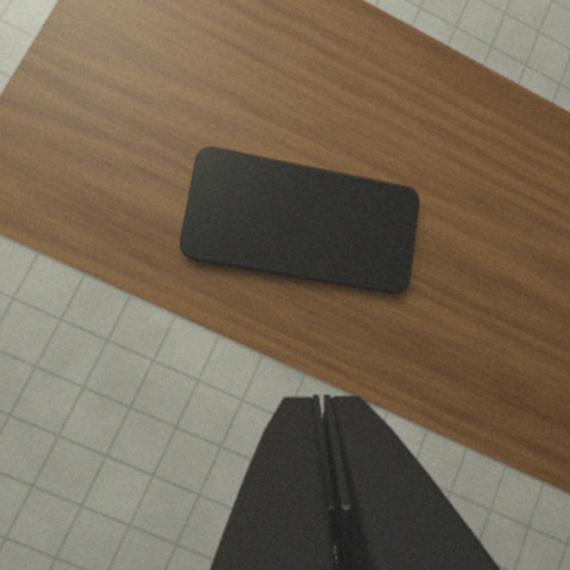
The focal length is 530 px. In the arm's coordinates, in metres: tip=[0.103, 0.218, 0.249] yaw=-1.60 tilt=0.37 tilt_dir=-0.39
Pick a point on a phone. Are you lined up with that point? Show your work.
Phone: pixel (299, 221)
Spot straight below the gripper: (249, 345)
Gap right in the image ≈ 0.031 m
Gap up in the image ≈ 0.078 m
Image right, in the arm's axes = (cos(yaw), sin(yaw)) = (cos(-1.60), sin(-1.60)) = (-0.029, -1.000)
Image up, in the arm's axes = (-sin(yaw), cos(yaw)) = (1.000, -0.029)
Move = gap right × image right + gap up × image up = 0.031 × (-0.029, -1.000) + 0.078 × (1.000, -0.029) = (0.077, -0.033) m
Goal = tip + move = (0.103, 0.218) + (0.077, -0.033) = (0.180, 0.185) m
Distance to move = √(0.077² + (-0.033)²) = 0.084 m
Lined up (within 0.02 m)? 0.084 ≥ 0.02, so no
